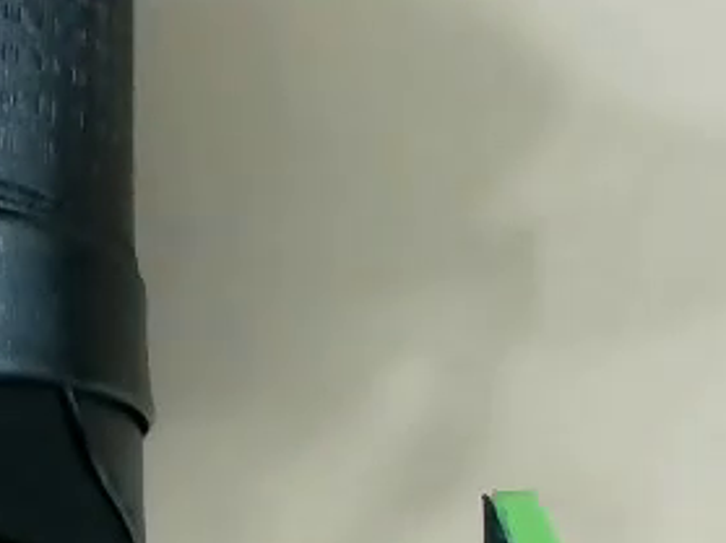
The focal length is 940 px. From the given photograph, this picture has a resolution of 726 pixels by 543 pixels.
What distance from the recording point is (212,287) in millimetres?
207

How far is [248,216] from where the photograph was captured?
0.202 m

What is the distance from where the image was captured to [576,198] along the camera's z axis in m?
0.222

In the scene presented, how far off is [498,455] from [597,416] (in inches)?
1.16

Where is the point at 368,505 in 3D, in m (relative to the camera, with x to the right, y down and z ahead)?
(0.002, 0.061, 0.242)

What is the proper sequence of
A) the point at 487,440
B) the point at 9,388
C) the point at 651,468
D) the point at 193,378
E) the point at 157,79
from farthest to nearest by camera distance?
the point at 651,468
the point at 487,440
the point at 193,378
the point at 157,79
the point at 9,388

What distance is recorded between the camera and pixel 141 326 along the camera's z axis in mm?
141

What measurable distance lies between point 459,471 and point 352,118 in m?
0.101

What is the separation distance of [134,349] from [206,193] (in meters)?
0.069

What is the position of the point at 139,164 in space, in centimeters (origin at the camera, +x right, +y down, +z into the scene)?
(-4.6, -2.2, 19.2)

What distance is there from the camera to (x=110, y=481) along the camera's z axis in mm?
122

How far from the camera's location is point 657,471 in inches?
10.45

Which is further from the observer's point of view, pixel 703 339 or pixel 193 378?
pixel 703 339

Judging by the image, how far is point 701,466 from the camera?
0.270 m

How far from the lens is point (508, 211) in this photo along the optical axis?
0.716 feet

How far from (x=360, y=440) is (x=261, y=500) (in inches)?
1.16

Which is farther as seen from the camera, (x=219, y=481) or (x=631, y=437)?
(x=631, y=437)

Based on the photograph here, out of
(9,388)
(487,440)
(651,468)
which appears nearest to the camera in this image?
(9,388)

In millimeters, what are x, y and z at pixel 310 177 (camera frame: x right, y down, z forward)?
(-11, -20, 203)

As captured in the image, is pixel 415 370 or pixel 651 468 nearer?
pixel 415 370

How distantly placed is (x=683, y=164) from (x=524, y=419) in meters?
0.077

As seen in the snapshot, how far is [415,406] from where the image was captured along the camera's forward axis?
233mm
